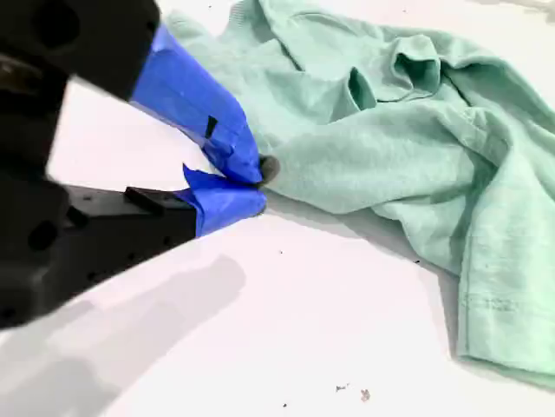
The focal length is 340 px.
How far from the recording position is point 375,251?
0.171 m

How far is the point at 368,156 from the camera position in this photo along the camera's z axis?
0.162m

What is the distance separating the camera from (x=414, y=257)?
0.168 meters

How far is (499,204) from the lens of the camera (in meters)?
0.158

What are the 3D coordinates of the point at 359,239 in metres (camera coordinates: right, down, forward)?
(0.041, 0.013, 0.176)

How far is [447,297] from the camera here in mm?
155

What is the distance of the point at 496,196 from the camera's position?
159 mm

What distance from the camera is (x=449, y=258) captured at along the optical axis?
16.1 cm

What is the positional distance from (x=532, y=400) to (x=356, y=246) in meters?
0.090

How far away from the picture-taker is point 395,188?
161mm

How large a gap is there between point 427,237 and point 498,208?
34 mm

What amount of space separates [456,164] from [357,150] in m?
0.053

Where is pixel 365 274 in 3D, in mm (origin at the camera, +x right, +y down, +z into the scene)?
(41, 29, 163)

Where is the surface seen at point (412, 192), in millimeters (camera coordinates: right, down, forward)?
(63, -10, 163)

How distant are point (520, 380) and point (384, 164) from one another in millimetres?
104

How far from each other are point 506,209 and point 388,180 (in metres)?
0.055

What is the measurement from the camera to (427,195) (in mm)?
168
